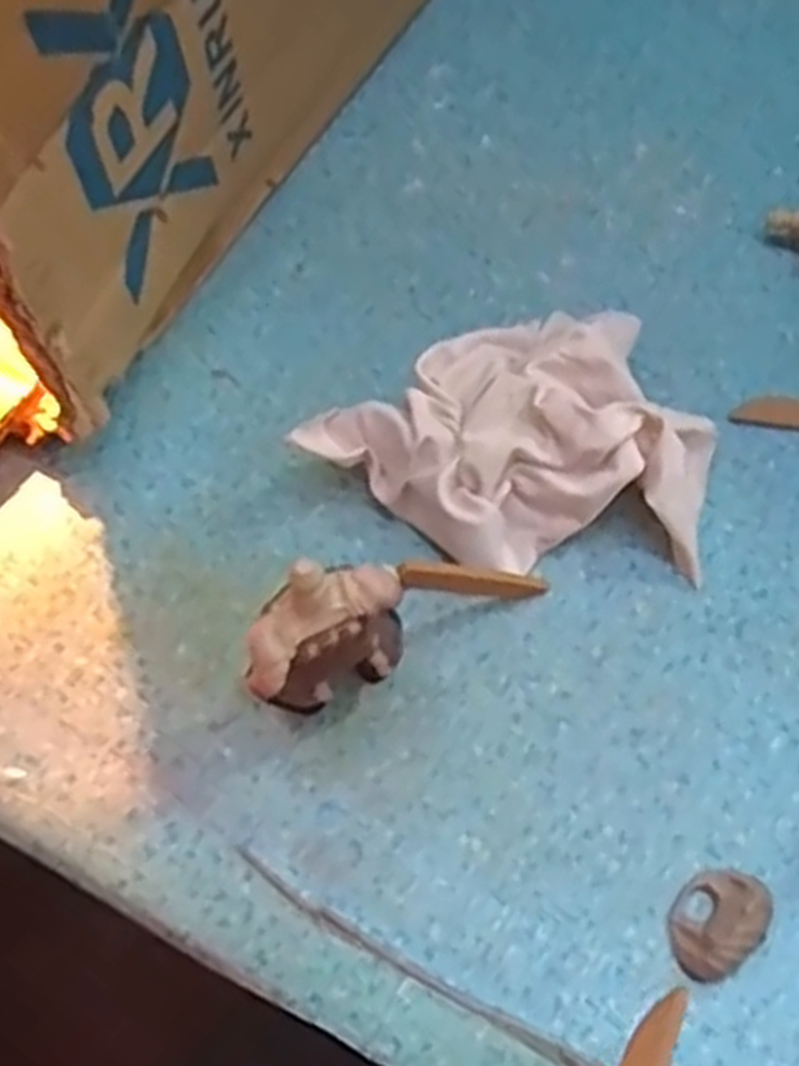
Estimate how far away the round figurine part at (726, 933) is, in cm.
23.9
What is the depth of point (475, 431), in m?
0.27
